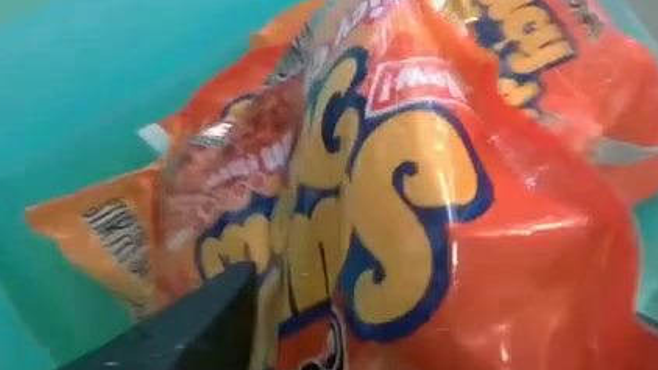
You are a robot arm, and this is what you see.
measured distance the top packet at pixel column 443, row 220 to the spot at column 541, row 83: 14.1 centimeters.
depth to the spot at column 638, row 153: 19.6 centimeters.
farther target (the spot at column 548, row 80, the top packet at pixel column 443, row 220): The spot at column 548, row 80.
